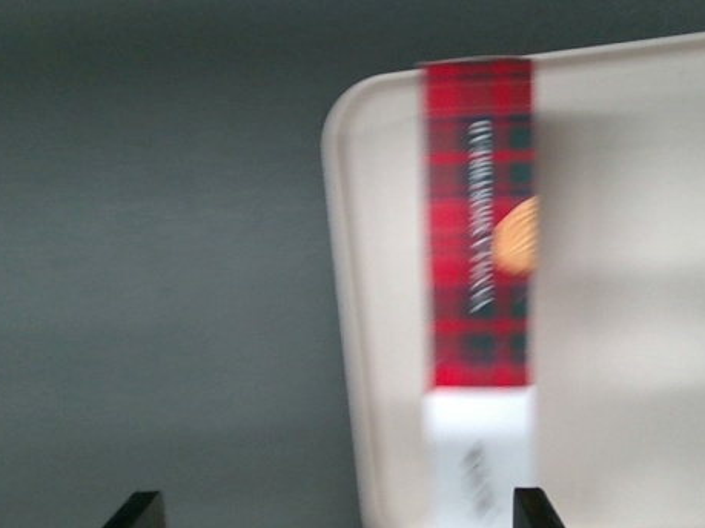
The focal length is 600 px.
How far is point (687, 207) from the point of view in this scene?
30.0 centimetres

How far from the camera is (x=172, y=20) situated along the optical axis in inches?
13.13

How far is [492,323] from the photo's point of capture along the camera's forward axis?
0.739ft

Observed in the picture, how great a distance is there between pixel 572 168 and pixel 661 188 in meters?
0.05

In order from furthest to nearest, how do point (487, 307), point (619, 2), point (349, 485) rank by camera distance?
point (349, 485) → point (619, 2) → point (487, 307)

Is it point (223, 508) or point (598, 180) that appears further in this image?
point (223, 508)

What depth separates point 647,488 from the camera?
1.021 ft

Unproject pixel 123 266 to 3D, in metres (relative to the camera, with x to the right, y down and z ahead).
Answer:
(-0.130, 0.002, 0.346)

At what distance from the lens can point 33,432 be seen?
36.1 centimetres

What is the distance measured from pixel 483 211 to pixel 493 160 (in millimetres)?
18

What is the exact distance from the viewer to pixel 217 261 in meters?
0.34

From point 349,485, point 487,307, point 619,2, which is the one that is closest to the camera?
point 487,307

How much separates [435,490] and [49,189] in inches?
10.62

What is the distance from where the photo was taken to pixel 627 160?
30.3 cm

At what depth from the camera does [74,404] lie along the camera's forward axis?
1.167ft

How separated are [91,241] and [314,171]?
0.14 meters

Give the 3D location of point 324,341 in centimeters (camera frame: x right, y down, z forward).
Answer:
(-1.5, 4.4, 33.1)

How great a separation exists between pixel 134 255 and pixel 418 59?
19.0 cm

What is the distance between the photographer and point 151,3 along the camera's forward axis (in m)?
0.34

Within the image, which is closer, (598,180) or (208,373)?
(598,180)

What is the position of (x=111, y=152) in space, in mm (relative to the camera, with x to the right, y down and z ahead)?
(-134, -62, 343)

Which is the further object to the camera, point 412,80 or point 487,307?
point 412,80
